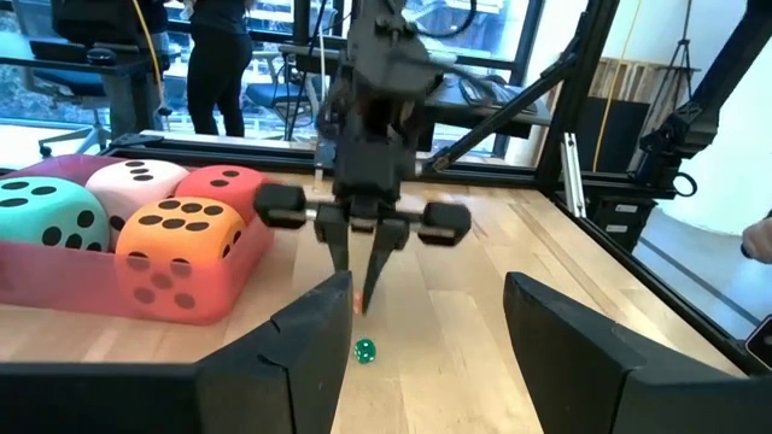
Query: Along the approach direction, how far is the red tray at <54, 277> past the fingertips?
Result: 174 millimetres
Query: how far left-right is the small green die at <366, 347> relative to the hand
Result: left 30 millimetres
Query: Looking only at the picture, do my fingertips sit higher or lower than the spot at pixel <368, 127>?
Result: lower
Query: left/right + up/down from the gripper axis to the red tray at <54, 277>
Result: left 276 millimetres; down 91 millimetres
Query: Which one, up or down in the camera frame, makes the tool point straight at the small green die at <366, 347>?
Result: down
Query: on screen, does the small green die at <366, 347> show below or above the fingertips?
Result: below
